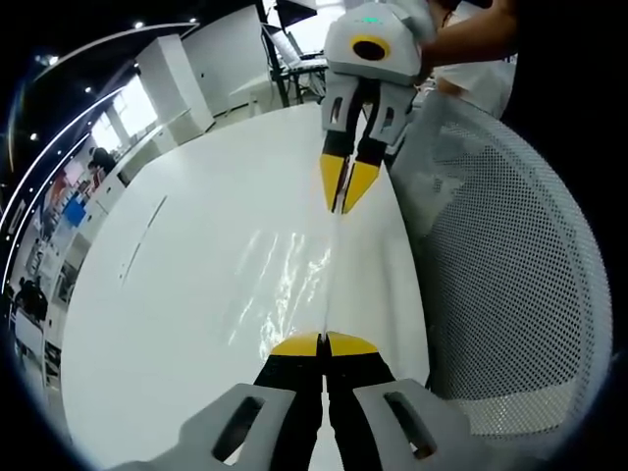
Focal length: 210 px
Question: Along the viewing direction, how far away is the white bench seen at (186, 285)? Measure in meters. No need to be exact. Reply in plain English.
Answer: The white bench seen at (186, 285) is at a depth of 0.28 meters.

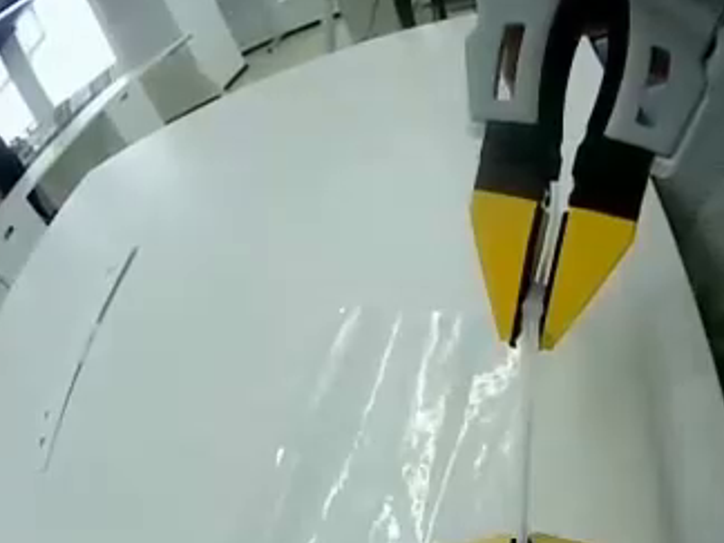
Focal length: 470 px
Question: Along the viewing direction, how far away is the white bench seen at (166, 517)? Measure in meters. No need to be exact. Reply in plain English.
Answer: The white bench seen at (166, 517) is at a depth of 0.28 meters.

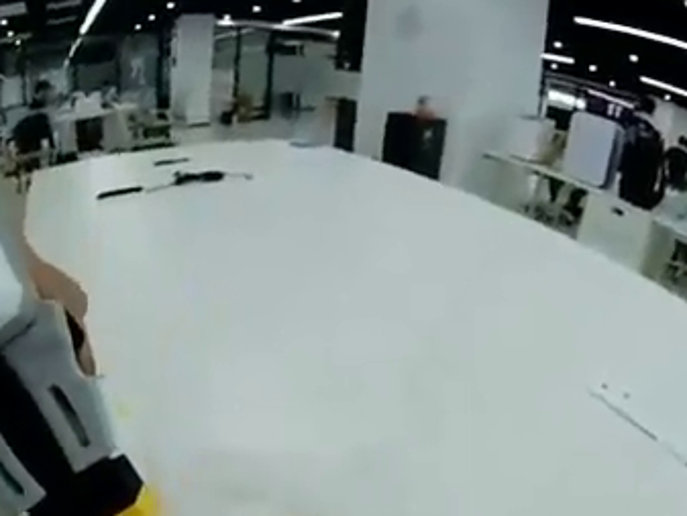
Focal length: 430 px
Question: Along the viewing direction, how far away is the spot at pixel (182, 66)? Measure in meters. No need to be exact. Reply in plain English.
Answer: The spot at pixel (182, 66) is at a depth of 5.14 meters.

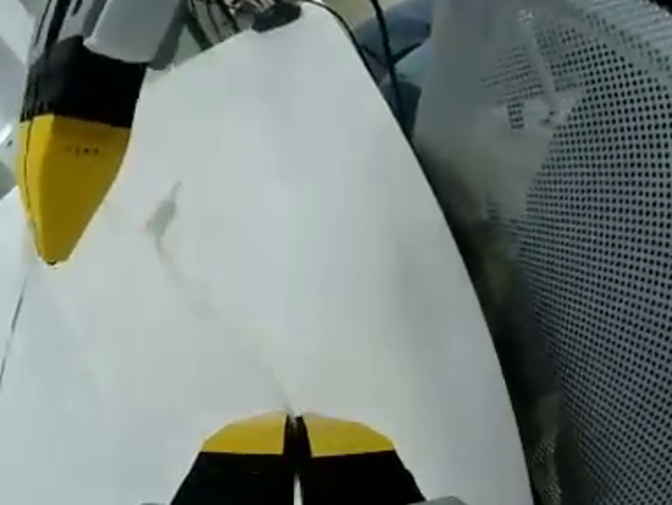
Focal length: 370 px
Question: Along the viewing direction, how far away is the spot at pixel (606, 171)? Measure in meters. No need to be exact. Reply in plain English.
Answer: The spot at pixel (606, 171) is at a depth of 0.14 meters.

